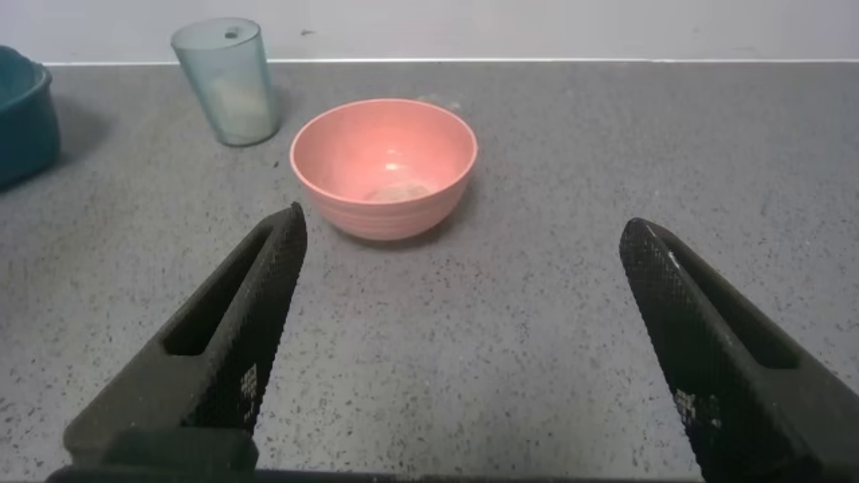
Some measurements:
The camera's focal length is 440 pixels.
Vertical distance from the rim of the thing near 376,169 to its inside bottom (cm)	6.5
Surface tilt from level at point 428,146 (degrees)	69
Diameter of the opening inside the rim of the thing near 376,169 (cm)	14.0
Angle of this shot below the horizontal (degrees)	45
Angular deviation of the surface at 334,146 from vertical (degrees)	23
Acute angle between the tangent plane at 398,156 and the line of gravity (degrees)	32
